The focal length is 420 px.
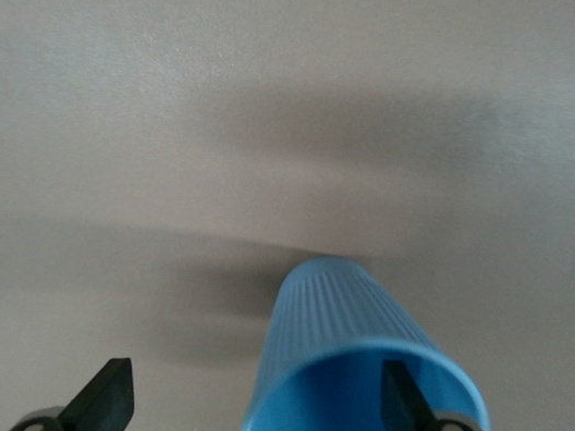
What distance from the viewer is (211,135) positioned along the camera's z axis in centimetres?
21.4

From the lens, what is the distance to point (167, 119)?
211 mm

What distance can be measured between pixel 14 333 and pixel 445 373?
233mm

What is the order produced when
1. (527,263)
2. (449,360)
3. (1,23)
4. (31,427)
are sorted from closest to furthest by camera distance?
(31,427)
(449,360)
(1,23)
(527,263)

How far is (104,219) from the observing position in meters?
0.223

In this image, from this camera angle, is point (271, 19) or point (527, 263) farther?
point (527, 263)

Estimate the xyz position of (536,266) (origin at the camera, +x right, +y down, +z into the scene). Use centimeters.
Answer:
(14.3, 2.9, 24.2)

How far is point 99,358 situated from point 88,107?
144 millimetres

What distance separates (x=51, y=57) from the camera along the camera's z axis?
20.1 centimetres

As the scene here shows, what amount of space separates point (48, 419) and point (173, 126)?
14.2cm

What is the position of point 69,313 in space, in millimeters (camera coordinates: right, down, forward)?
(-125, 56, 237)

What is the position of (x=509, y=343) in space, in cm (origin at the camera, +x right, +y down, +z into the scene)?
(13.5, 7.8, 25.6)

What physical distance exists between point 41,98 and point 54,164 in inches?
1.29

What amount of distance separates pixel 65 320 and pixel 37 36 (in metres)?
0.151

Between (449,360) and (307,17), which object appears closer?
(449,360)

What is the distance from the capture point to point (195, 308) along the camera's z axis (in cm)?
24.0

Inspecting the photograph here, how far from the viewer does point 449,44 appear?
208mm

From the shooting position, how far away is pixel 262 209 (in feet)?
0.741

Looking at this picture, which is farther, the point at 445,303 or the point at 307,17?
the point at 445,303

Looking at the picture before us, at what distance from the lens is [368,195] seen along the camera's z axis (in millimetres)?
227

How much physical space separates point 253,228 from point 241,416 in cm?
12.4

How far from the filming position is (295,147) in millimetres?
218

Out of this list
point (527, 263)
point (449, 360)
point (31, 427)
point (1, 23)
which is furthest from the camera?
point (527, 263)
